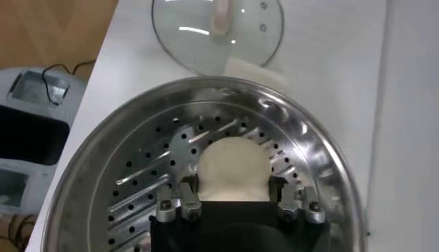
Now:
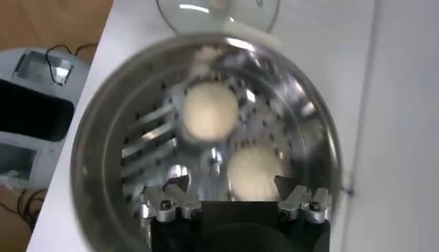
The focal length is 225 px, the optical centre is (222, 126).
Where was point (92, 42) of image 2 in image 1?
[90, 59]
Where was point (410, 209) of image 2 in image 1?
out of view
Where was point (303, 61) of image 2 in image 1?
[313, 89]
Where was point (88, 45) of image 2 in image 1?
[86, 62]
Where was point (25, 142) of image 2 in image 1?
[17, 167]
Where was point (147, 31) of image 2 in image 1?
[142, 59]
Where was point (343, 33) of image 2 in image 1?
[357, 58]
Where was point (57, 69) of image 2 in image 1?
[54, 88]
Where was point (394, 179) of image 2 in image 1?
out of view
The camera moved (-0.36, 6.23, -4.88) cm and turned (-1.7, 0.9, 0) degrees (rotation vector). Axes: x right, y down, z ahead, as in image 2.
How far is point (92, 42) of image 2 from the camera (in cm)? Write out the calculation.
Same point in image 1: (90, 59)
Lens distortion: small
With the camera's turn undone = (90, 59) rotated by (1.7, -0.9, 0) degrees = (84, 51)
Shift in y = 51 − 42 = 9 px, too small to triangulate
Depth ≈ 110.8 cm
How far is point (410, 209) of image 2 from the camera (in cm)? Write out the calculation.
Same point in image 1: out of view, so can't triangulate
Depth ≈ 35.4 cm
